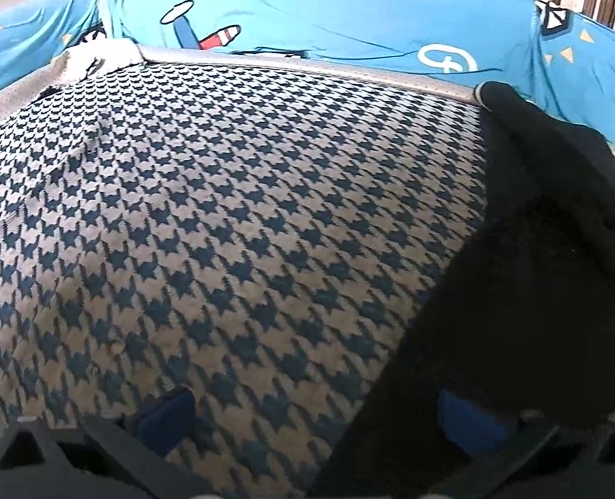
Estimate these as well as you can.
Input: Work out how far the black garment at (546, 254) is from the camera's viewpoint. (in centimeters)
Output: Estimated at 22.4 cm.
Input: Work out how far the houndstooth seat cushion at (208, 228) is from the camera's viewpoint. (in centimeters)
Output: Estimated at 23.2 cm.
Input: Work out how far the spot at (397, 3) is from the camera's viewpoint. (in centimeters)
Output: Estimated at 43.8 cm.
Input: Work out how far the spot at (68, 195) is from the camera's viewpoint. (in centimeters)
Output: Estimated at 25.9 cm.
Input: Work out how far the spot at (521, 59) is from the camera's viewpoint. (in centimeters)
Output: Estimated at 40.8 cm.
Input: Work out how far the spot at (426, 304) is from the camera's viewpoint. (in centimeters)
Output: Estimated at 18.5 cm.
